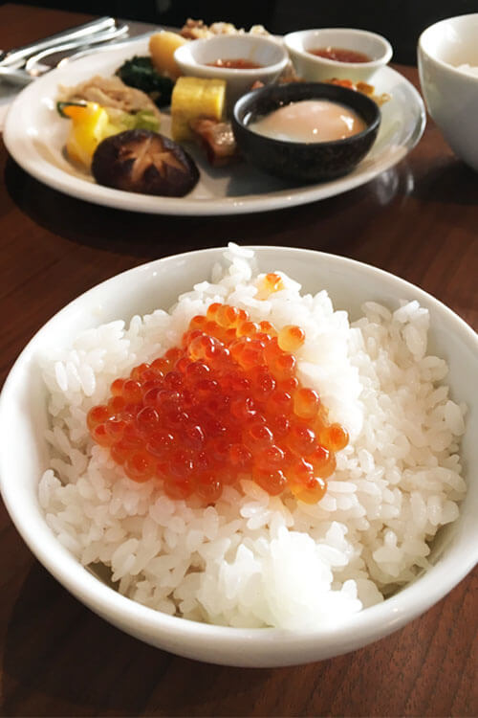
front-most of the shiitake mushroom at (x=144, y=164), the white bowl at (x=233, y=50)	The shiitake mushroom
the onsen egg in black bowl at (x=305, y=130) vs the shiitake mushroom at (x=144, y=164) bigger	The onsen egg in black bowl
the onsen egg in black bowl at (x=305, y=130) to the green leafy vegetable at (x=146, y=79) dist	5 inches
